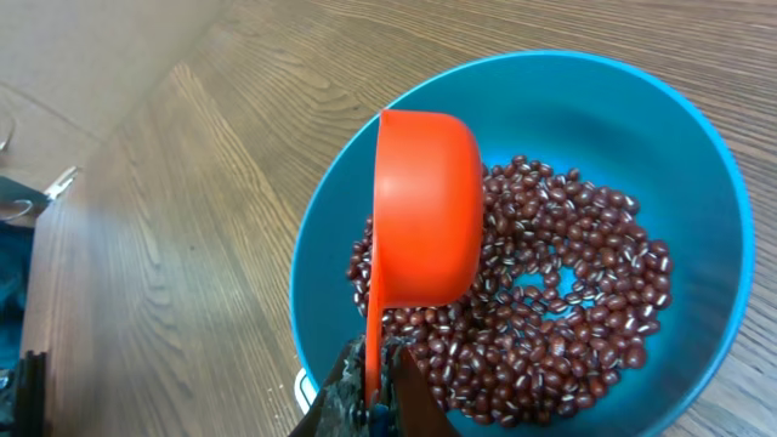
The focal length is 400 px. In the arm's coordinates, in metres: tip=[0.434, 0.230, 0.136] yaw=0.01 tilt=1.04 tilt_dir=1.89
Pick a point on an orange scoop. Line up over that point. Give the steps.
Orange scoop: at (427, 225)
Where the gripper would land: (486, 398)
Gap right in the picture ≈ 0.015 m, after correcting for the viewing angle (in raw pixels, the point is left of the landing spot)
Gap up in the picture ≈ 0.032 m
Picture right, in the arm's axes = (cos(yaw), sin(yaw)) = (cos(0.01), sin(0.01)) = (1.000, 0.010)
Picture up, in the arm's axes = (-sin(yaw), cos(yaw)) = (-0.010, 1.000)
Move = gap right * picture right + gap up * picture up = 0.015 * (1.000, 0.010) + 0.032 * (-0.010, 1.000) = (0.015, 0.032) m
Target = tip + move = (0.434, 0.230) + (0.015, 0.032) = (0.449, 0.262) m
Length of the move = sqrt(0.015^2 + 0.032^2) = 0.035 m
Lined up to begin with (within 0.02 m)? 0.035 >= 0.02, so no
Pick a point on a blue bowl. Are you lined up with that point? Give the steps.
Blue bowl: at (567, 108)
Where the gripper would land: (486, 398)
Gap right in the picture ≈ 0.059 m
Gap up in the picture ≈ 0.114 m
Picture right, in the arm's axes = (cos(yaw), sin(yaw)) = (cos(0.01), sin(0.01)) = (1.000, 0.010)
Picture up, in the arm's axes = (-sin(yaw), cos(yaw)) = (-0.010, 1.000)
Move = gap right * picture right + gap up * picture up = 0.059 * (1.000, 0.010) + 0.114 * (-0.010, 1.000) = (0.058, 0.115) m
Target = tip + move = (0.434, 0.230) + (0.058, 0.115) = (0.492, 0.345) m
Length of the move = sqrt(0.058^2 + 0.115^2) = 0.129 m
Lined up (within 0.02 m)? 0.129 >= 0.02, so no
